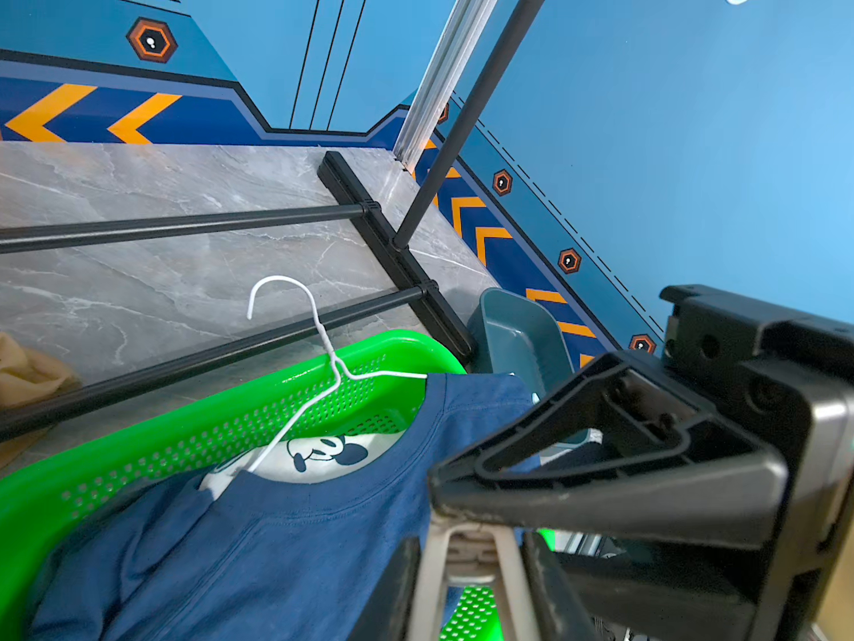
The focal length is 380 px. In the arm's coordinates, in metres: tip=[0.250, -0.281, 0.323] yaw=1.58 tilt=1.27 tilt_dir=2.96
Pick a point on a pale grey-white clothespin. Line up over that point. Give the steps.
Pale grey-white clothespin: pixel (466, 570)
Where the gripper would land: (474, 554)
Error right in the picture ≈ -0.001 m
Error up in the picture ≈ -0.004 m
Picture right, in the arm's axes = (cos(yaw), sin(yaw)) = (cos(1.58), sin(1.58)) = (-0.009, 1.000)
Picture up, in the arm's axes = (-sin(yaw), cos(yaw)) = (-1.000, -0.009)
Move = error right · picture right + error up · picture up = -0.001 · (-0.009, 1.000) + (-0.004) · (-1.000, -0.009) = (0.004, -0.001) m
New position = tip + move = (0.250, -0.281) + (0.004, -0.001) = (0.254, -0.282) m
Distance to move = √(0.004² + (-0.001)²) = 0.004 m
Already lined up (within 0.02 m)? 0.004 < 0.02, so yes
